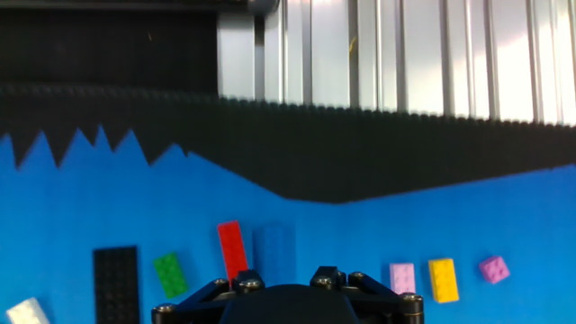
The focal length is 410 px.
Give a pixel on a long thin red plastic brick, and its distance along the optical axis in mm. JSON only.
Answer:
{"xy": [232, 249], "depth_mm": 316}

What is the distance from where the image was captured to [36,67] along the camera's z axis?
1.061ft

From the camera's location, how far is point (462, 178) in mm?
344

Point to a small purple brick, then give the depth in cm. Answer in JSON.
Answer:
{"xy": [494, 268], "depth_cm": 32.8}

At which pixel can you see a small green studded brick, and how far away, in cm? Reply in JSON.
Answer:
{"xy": [169, 274], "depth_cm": 30.7}

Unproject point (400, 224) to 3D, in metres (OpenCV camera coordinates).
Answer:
(0.089, 0.047, 0.335)

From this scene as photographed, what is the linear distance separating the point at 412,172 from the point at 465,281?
0.324 ft

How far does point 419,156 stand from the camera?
34.2 cm

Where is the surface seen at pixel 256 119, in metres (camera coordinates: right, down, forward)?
(-0.029, -0.040, 0.334)

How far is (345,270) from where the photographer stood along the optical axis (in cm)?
32.7

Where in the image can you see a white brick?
(26, 312)

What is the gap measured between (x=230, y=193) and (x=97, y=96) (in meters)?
0.130

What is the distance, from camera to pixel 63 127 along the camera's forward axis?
320 millimetres

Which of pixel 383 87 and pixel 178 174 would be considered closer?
pixel 178 174

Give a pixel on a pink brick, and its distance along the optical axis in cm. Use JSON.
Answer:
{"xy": [402, 276], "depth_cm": 32.2}

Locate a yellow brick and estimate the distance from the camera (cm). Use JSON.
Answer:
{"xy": [443, 279], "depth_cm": 32.6}

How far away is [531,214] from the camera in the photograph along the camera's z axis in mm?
346

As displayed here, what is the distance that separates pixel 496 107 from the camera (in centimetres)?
35.2

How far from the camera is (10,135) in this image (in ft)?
1.038

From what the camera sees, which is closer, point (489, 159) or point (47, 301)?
point (47, 301)

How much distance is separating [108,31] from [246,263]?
8.53 inches

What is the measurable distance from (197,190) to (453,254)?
215 millimetres
